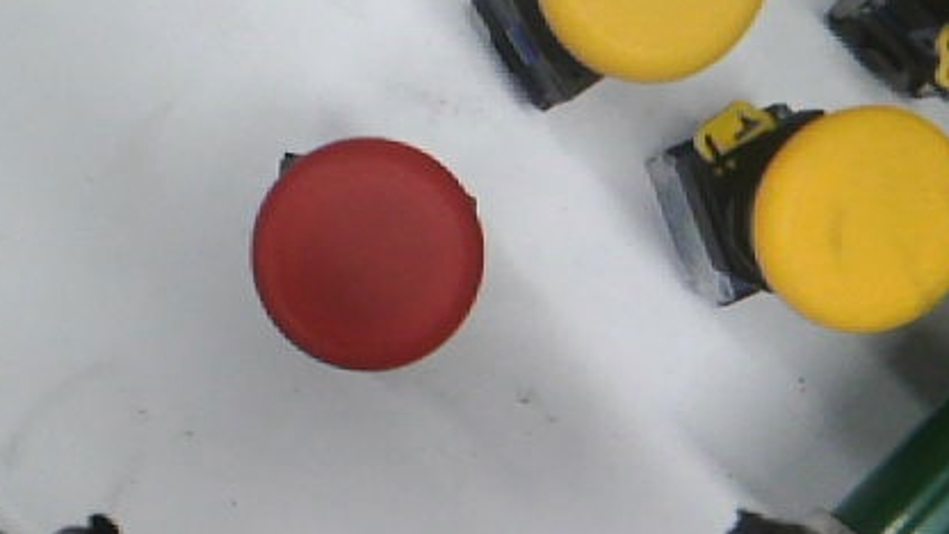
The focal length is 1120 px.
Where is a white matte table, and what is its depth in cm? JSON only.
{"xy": [37, 117], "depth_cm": 24.7}
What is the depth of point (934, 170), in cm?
19.0
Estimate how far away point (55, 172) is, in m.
0.249
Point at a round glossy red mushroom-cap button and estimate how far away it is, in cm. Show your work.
Position in the image: (366, 249)
Edge pixels: (252, 254), (484, 254)
Size in the image = 484 - 252 = 232 px
True size ≈ 3.8 cm
Distance = focal length * true size / size in the image = 1120 * 3.8 / 232 = 18.3 cm
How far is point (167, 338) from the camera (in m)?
0.256
